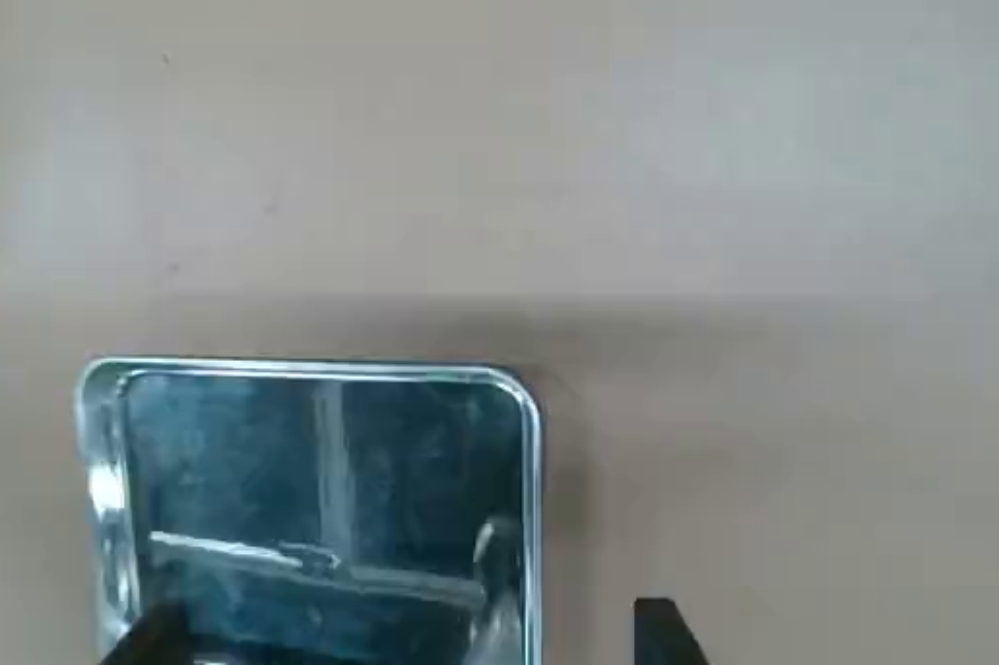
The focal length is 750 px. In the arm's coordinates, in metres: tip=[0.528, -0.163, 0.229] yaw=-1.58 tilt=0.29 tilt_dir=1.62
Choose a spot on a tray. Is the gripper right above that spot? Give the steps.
Tray: at (313, 530)
Spot straight below the gripper: (575, 392)
Error right in the picture ≈ -0.142 m
Error up in the picture ≈ -0.082 m
Picture right, in the arm's axes = (cos(yaw), sin(yaw)) = (cos(-1.58), sin(-1.58)) = (-0.009, -1.000)
Picture up, in the arm's axes = (-sin(yaw), cos(yaw)) = (1.000, -0.009)
Move = error right × picture right + error up × picture up = -0.142 × (-0.009, -1.000) + (-0.082) × (1.000, -0.009) = (-0.081, 0.143) m
Goal = tip + move = (0.528, -0.163) + (-0.081, 0.143) = (0.447, -0.020) m
Distance to move = √((-0.081)² + 0.143²) = 0.164 m
Lined up (within 0.02 m)? 0.164 ≥ 0.02, so no
